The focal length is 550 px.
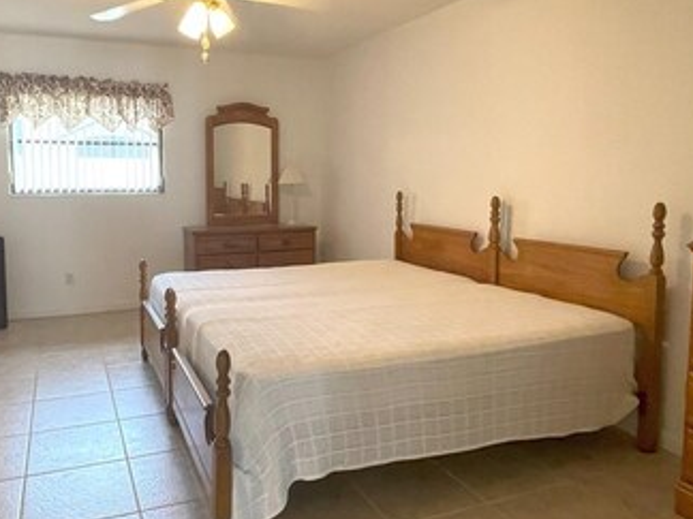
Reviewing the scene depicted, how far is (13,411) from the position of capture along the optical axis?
2869 mm

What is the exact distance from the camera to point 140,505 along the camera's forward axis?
2.17 meters

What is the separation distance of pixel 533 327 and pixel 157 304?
2.10 meters

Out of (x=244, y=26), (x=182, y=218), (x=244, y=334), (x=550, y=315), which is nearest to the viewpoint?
(x=244, y=334)

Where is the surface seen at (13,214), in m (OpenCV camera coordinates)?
(-2.97, -0.40, 4.51)

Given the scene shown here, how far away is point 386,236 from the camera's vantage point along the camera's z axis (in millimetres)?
4948

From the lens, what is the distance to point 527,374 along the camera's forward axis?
7.99 ft

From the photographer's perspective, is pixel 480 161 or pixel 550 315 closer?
pixel 550 315

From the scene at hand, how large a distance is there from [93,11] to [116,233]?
202 cm

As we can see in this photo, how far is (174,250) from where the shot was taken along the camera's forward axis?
17.2 ft

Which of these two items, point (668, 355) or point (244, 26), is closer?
point (668, 355)

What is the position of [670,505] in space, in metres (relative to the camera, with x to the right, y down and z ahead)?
(1.24, 0.95, 2.43)

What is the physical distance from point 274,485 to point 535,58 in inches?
109

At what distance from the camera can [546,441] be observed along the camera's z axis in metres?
2.94

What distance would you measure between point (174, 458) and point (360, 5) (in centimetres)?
314

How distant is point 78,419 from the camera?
282cm

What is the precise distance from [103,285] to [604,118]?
423 centimetres

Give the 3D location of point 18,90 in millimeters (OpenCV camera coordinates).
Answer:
(-2817, -1445, 4262)

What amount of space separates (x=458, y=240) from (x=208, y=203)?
254cm

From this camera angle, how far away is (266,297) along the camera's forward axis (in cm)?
301

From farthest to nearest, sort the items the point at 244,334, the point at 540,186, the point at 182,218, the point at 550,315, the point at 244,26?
1. the point at 182,218
2. the point at 244,26
3. the point at 540,186
4. the point at 550,315
5. the point at 244,334

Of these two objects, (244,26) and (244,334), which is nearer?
(244,334)

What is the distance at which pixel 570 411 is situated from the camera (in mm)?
2569
